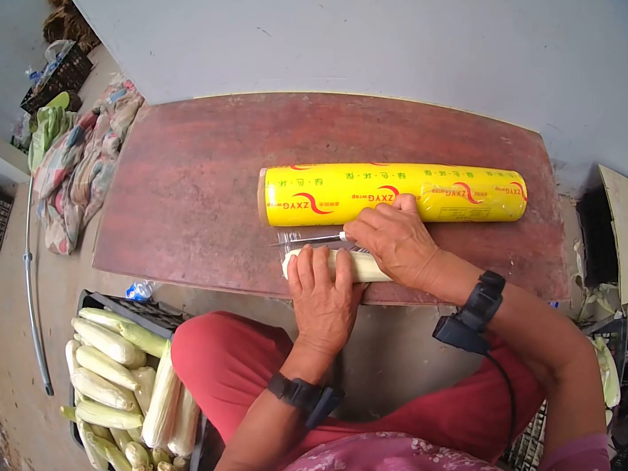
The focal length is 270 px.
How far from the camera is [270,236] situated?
0.421 meters

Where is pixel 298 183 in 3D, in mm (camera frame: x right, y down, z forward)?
(-20, -68, 351)

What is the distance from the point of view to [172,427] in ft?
1.028

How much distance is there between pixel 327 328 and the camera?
1.091 ft

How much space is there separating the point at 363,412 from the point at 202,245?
561 mm

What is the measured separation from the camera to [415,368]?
23.96 inches

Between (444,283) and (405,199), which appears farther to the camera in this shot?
(405,199)

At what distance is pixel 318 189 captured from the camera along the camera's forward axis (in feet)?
1.146

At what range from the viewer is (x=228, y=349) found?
30.0 centimetres

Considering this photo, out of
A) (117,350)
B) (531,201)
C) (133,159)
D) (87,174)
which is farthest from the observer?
(87,174)

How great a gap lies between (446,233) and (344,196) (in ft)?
0.623

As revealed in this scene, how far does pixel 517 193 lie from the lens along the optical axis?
1.099ft

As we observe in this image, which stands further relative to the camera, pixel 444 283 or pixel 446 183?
pixel 446 183

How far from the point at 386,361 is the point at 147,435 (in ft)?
1.827

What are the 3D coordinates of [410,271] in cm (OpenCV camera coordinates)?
(10.6, 3.9, 28.6)

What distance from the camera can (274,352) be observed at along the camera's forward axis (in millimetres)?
377

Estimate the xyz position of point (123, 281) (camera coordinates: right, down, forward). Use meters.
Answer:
(-0.597, 0.141, 0.698)

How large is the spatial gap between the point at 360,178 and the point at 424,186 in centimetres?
8.8

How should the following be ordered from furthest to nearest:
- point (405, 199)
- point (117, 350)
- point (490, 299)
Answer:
point (117, 350)
point (405, 199)
point (490, 299)

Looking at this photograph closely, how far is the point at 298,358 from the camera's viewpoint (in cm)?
32.7

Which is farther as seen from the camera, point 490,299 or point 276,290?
point 276,290

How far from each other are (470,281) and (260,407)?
29.3 cm

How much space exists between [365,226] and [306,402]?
0.233m
